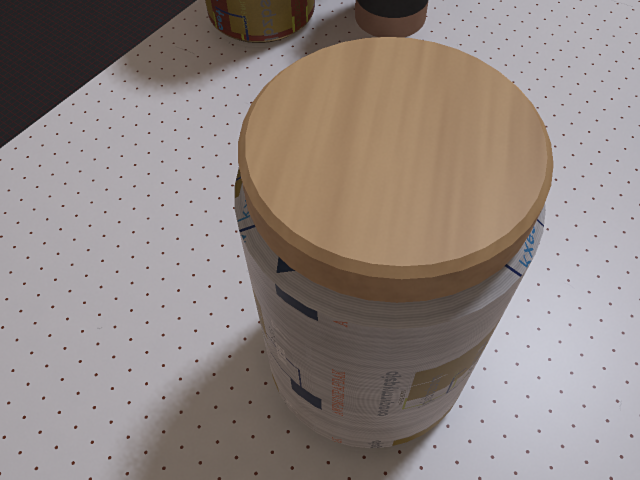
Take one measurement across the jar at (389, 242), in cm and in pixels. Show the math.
True size ≈ 7.4 cm
Edges: (239, 230), (534, 255)
Apparent size = √((534 - 239)² + (255 - 230)²) = 296 px
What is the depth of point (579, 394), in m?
0.25
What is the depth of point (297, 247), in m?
0.14
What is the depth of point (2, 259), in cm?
29.2
